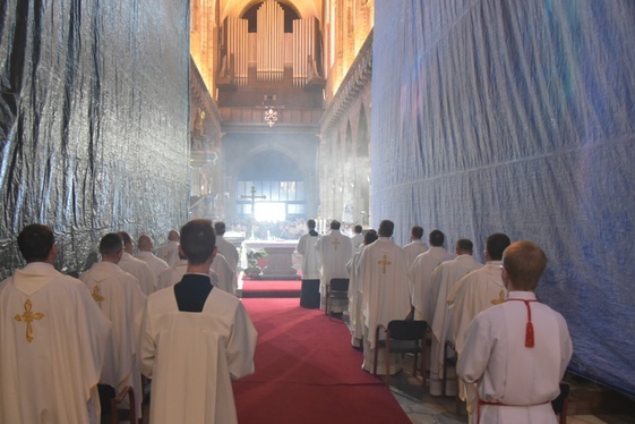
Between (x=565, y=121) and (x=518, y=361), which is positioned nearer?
(x=518, y=361)

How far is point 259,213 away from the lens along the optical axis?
27690mm

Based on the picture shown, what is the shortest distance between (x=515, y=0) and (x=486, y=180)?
1.77 metres

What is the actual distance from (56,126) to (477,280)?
3.76 metres

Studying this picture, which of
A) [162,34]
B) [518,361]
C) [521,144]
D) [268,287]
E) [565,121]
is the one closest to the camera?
[518,361]

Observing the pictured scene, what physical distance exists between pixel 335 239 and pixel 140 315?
7422 mm

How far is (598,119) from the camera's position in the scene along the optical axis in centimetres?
400

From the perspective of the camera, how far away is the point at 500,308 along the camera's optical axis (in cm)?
259

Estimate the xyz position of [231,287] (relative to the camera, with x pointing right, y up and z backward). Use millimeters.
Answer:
(-1137, -995, -7459)

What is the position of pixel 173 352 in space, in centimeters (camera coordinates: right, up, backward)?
(-68, -66, -266)

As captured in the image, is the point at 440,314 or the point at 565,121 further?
the point at 440,314

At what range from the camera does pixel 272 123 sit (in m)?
24.0

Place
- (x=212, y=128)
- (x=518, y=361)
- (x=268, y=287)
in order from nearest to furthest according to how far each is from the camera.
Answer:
(x=518, y=361)
(x=268, y=287)
(x=212, y=128)

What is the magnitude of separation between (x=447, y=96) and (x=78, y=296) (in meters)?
5.89

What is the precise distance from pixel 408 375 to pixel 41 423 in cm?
452

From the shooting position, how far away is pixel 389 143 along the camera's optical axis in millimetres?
10719

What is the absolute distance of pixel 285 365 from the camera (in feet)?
22.0

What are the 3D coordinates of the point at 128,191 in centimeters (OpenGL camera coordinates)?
(-256, 28, -763)

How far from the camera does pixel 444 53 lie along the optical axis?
305 inches

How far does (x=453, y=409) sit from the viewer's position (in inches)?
211

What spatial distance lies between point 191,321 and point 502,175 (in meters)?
3.99

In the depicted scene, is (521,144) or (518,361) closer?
(518,361)

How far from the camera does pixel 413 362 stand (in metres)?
6.55
